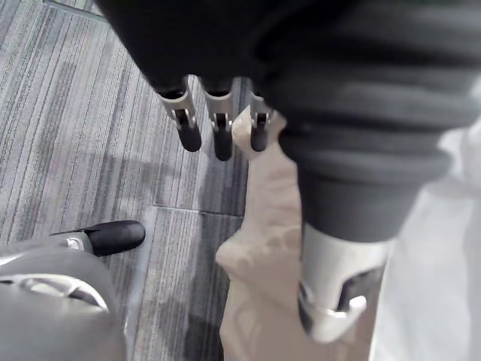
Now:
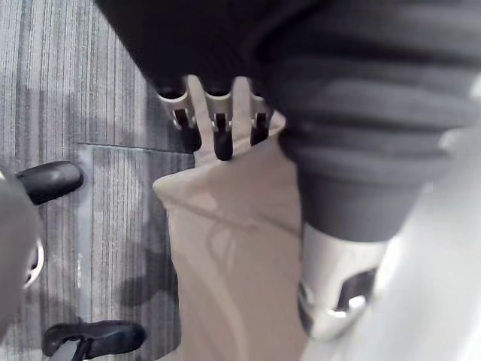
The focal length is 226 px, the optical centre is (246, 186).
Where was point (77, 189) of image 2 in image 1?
[138, 246]
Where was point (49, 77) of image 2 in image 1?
[132, 149]
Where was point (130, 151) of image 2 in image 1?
[187, 213]
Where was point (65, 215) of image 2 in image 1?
[124, 270]
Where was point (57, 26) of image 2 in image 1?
[143, 109]
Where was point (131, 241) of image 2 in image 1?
[176, 301]
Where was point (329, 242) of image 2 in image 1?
on the gripper
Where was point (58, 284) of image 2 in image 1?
hidden
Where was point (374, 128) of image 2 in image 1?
on the gripper
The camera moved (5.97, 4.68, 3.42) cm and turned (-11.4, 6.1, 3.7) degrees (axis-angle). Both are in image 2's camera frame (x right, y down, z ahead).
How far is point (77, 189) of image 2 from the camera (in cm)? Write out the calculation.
In image 1: (138, 246)
Lens distortion: small
Corrected for the turn = (138, 246) rotated by (11.4, -6.1, -3.7) degrees = (114, 209)
Shift in x = 114 - 77 = 37 px
Pixels from centre = 114 - 246 = -132 px
Depth = (focal length * move right - pixels from centre * move ahead) / shift = (226 * 5.97 - (-132) * 3.42) / 37 = (1349.22 - (-451.44)) / 37 = 1800.66 / 37 = 48.7 cm
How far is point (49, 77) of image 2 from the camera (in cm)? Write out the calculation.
In image 1: (132, 149)
Lens distortion: small
Corrected for the turn = (132, 149) rotated by (11.4, -6.1, -3.7) degrees = (89, 106)
Shift in x = 89 - 49 = 40 px
Pixels from centre = 89 - 246 = -157 px
Depth = (focal length * move right - pixels from centre * move ahead) / shift = (226 * 5.97 - (-157) * 3.42) / 40 = (1349.22 - (-536.94)) / 40 = 1886.16 / 40 = 47.2 cm
